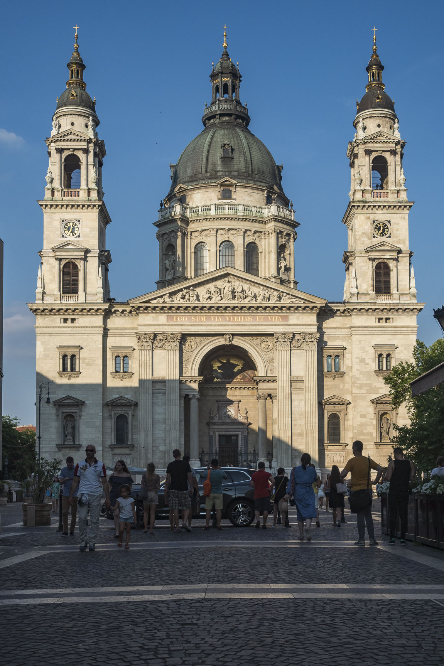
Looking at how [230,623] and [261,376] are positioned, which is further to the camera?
[261,376]

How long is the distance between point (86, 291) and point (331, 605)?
52.5m

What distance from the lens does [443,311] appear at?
17.8 metres

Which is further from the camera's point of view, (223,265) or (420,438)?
(223,265)

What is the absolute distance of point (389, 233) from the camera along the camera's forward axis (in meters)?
62.1

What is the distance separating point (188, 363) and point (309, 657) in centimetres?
5254

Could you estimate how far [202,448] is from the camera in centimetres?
6306

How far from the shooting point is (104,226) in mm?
65317

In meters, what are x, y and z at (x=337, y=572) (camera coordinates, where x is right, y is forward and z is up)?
(1.67, 12.31, -3.47)

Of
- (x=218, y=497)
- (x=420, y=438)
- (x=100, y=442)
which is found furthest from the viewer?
(x=100, y=442)

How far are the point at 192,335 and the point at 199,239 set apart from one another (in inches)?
507

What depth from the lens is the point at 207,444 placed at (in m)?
63.2

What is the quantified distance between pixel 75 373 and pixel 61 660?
53115mm

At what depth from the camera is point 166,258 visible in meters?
70.9

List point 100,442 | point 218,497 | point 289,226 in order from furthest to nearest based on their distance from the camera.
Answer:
point 289,226
point 100,442
point 218,497

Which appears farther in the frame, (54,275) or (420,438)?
(54,275)

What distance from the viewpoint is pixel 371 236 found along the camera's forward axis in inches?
2438

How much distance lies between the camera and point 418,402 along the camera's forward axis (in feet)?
168

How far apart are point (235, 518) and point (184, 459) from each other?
248 cm

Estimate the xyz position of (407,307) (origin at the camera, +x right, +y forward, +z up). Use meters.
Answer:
(13.03, 59.92, 1.76)

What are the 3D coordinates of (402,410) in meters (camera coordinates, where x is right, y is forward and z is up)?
(12.52, 59.18, -5.39)

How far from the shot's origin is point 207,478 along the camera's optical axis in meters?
22.3

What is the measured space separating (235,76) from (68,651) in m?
77.7
